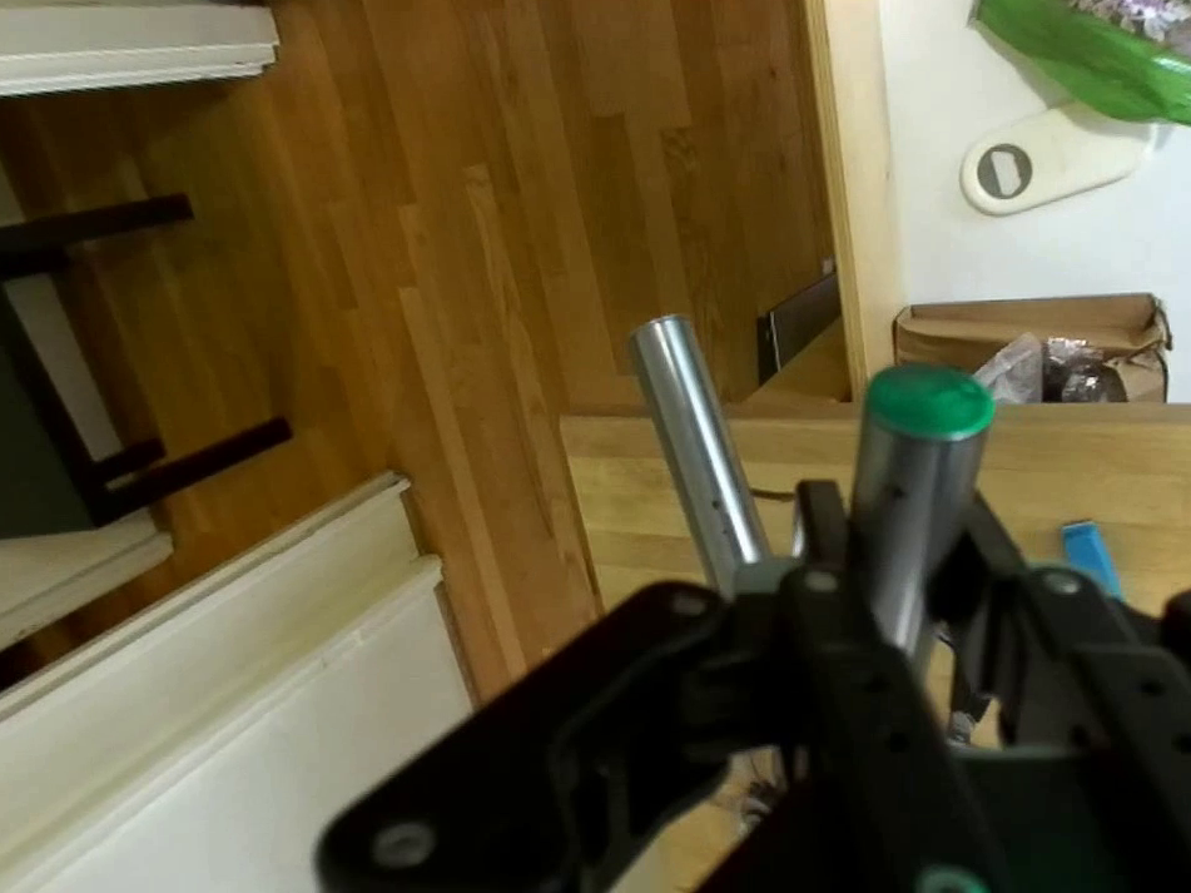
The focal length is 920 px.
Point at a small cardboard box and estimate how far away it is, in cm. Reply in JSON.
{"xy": [1030, 325], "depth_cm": 56.3}
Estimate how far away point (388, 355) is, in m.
1.88
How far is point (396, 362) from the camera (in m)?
1.88
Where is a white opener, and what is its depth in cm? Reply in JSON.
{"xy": [1056, 159], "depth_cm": 52.1}
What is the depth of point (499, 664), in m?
2.10
